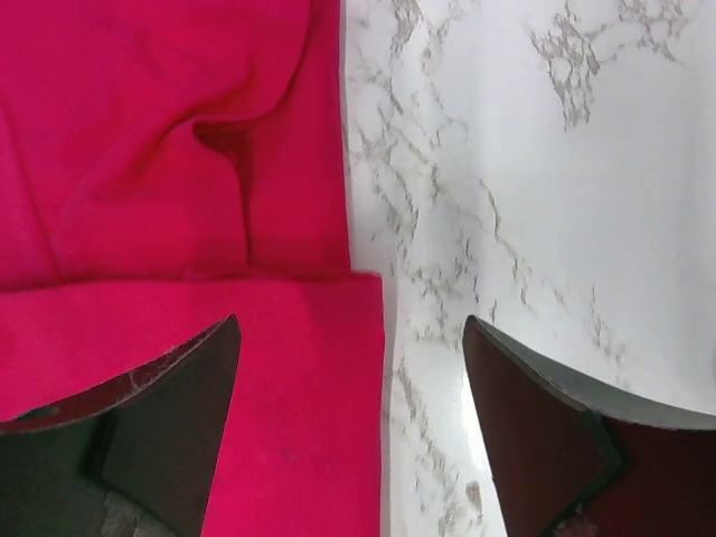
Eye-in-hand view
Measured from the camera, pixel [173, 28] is 21.8 cm away.
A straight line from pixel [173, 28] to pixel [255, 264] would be 12.6 cm long.
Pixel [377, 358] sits 21.2 cm from the camera.
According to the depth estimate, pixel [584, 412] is 7.3 cm from the camera.
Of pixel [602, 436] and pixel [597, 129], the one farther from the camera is pixel [597, 129].
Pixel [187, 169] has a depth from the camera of 21.2 cm.
